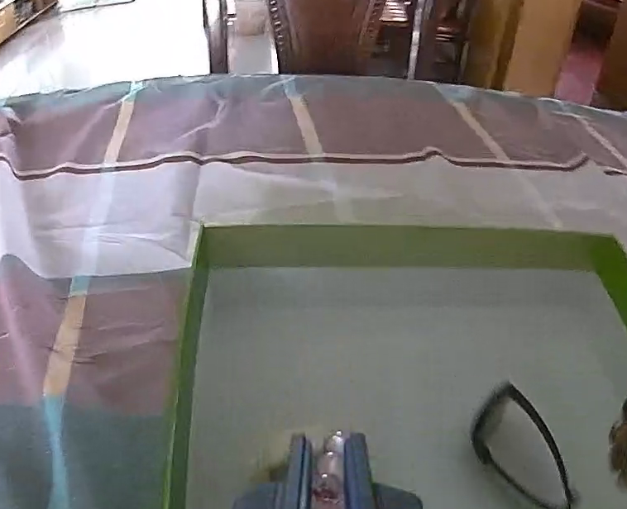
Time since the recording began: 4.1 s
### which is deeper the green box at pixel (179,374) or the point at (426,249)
the point at (426,249)

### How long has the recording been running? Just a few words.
4.1 seconds

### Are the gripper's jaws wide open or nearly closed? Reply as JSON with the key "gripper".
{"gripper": "nearly closed"}

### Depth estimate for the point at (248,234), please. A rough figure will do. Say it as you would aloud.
twenty-nine centimetres

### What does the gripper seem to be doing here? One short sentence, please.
It seems to be picking up or placing small items in a shallow tray.

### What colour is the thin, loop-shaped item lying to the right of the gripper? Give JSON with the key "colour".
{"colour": "black"}

